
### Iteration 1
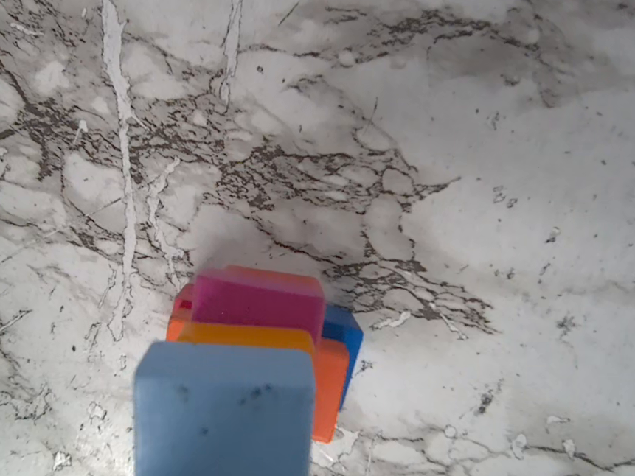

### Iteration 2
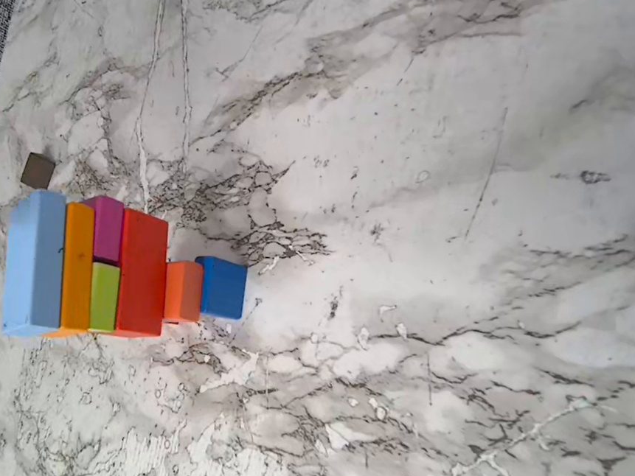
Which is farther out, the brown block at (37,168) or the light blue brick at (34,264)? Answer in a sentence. Of the brown block at (37,168) and the light blue brick at (34,264), the camera is farther from the brown block.
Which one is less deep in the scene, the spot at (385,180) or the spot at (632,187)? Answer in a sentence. When the spot at (385,180) and the spot at (632,187) are compared by distance to the camera, the closer is the spot at (632,187).
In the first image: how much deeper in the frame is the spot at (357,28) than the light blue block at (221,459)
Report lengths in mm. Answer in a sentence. Taking the light blue block at (221,459) as the reference, the spot at (357,28) is farther away by 122 mm.
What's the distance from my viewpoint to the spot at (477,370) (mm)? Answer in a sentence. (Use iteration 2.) From the look of it, the spot at (477,370) is 212 mm from the camera.
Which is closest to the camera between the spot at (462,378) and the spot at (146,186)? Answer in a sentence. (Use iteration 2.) Of the spot at (462,378) and the spot at (146,186), the lower depth value goes to the spot at (462,378).
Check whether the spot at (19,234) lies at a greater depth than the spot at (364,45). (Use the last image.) No.
